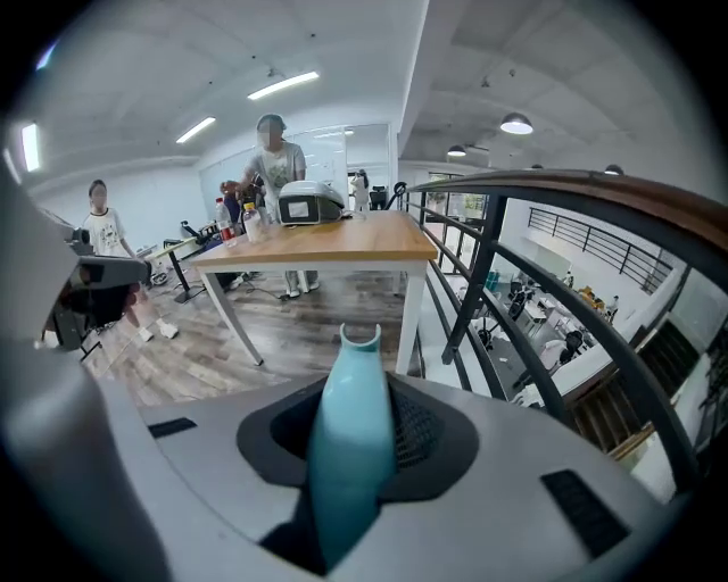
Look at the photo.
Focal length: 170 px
### I'd like to know which is nearer the camera: the spot at pixel 491,247 or the spot at pixel 324,188.
spot at pixel 491,247

### As seen in the photo, which lies farther from the camera: the spot at pixel 300,307 or the spot at pixel 451,318?
spot at pixel 300,307

### Depth ordering question: the spot at pixel 395,166 in front of the spot at pixel 446,313 relative to the camera?
No

### Kindly provide the distance between the spot at pixel 319,149 and the spot at pixel 395,166. Measure in m.
1.666

### Would you say the spot at pixel 319,149 lies more than 6 m from where the camera is?
No

### How long would a straight line from the spot at pixel 491,247 to the spot at pixel 451,318 be, in m?
0.612

